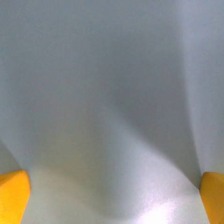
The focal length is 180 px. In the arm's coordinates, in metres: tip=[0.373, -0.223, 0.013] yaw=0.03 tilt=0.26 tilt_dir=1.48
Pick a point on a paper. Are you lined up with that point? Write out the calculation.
Paper: pixel (116, 70)
Going straight down, the gripper lands at: (114, 180)
Gap right in the picture: about 0.001 m
Gap up in the picture: about 0.054 m
Picture right, in the arm's axes = (cos(yaw), sin(yaw)) = (cos(0.03), sin(0.03)) = (1.000, 0.030)
Picture up, in the arm's axes = (-sin(yaw), cos(yaw)) = (-0.030, 1.000)
Move = gap right * picture right + gap up * picture up = 0.001 * (1.000, 0.030) + 0.054 * (-0.030, 1.000) = (-0.001, 0.054) m
New position = tip + move = (0.373, -0.223) + (-0.001, 0.054) = (0.372, -0.169) m
Length of the move = sqrt((-0.001)^2 + 0.054^2) = 0.054 m
Lined up (within 0.02 m)? 0.054 >= 0.02, so no
